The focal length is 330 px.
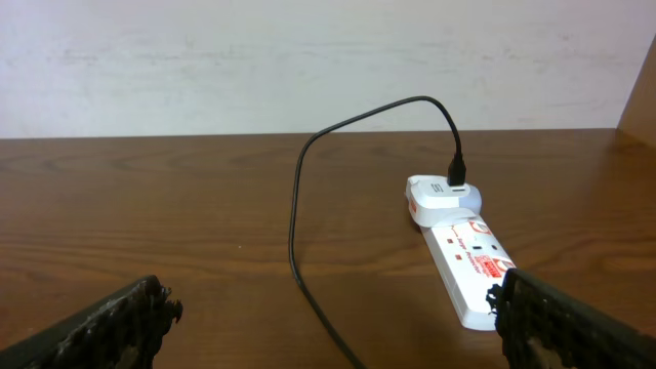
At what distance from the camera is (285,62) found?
554 mm

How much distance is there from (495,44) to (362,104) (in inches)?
9.42

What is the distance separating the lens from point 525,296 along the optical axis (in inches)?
3.12

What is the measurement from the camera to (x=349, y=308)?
285 mm

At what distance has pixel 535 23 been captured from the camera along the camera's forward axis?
533 millimetres

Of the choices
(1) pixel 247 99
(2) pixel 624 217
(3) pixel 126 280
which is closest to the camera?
(3) pixel 126 280

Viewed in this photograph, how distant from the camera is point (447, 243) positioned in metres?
0.321

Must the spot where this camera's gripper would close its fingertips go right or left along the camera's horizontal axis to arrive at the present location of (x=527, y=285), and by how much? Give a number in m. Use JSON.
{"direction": "right", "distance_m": 0.049}

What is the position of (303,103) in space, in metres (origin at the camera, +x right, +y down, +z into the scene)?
(-0.037, -0.143, 0.592)

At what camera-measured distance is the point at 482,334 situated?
0.260 meters

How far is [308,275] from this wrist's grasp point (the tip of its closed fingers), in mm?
230

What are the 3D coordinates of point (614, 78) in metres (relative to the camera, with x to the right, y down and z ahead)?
(0.513, -0.186, 0.584)

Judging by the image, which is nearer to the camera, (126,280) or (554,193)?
(126,280)

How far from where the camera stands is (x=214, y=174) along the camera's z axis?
49.0 cm

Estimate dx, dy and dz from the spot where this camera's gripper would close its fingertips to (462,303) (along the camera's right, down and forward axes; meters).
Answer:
(0.112, 0.064, 0.175)

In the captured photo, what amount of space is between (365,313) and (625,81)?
25.81 inches

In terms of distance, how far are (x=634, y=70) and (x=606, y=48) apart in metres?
0.076

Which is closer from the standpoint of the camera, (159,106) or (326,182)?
(326,182)

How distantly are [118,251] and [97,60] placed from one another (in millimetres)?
370

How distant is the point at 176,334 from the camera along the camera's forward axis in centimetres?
26.4

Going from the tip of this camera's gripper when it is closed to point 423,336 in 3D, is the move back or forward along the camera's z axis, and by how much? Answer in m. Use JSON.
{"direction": "forward", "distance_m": 0.166}

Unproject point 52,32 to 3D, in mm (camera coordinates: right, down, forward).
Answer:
(-429, -238, 519)

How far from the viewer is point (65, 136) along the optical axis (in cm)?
61.1

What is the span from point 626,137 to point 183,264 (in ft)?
2.469

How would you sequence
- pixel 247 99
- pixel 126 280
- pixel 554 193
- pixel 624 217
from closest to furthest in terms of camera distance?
pixel 126 280
pixel 624 217
pixel 554 193
pixel 247 99

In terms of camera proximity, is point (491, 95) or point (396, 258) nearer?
point (396, 258)

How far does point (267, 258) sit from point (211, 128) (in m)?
0.360
